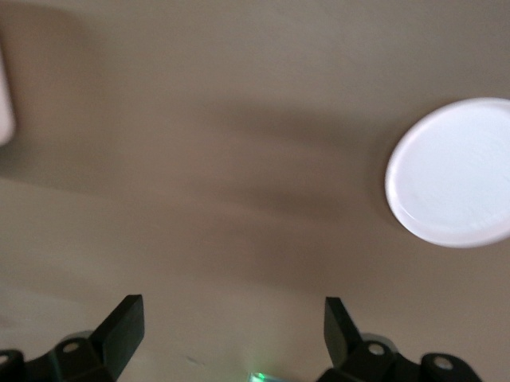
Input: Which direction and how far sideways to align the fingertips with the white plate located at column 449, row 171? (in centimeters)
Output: 25.3 cm to the right
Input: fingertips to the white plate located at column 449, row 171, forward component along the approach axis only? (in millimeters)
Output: approx. 225 mm
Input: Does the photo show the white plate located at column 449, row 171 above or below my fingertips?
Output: above
